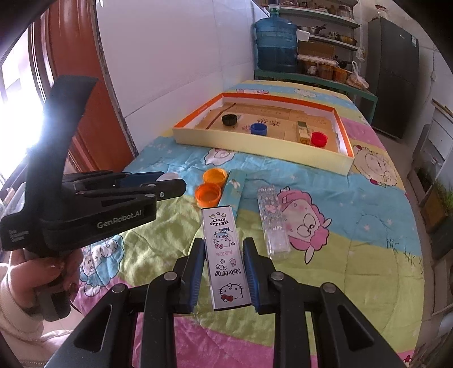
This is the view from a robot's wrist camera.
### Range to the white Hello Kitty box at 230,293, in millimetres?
96

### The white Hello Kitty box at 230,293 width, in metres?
0.023

